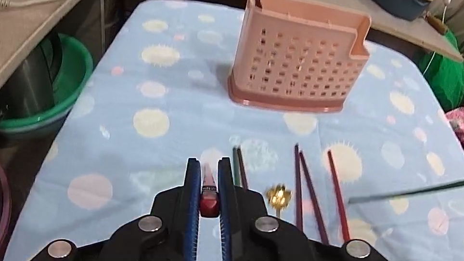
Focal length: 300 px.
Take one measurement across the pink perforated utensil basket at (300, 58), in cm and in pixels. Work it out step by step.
Physical size ≈ 15.8 cm
Opposite edges: (289, 110), (313, 1)
Size in the image = sqrt((313 - 289)^2 + (110 - 1)^2) = 112 px
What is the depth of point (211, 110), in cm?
39.3
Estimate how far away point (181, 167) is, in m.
0.32
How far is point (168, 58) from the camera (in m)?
0.46
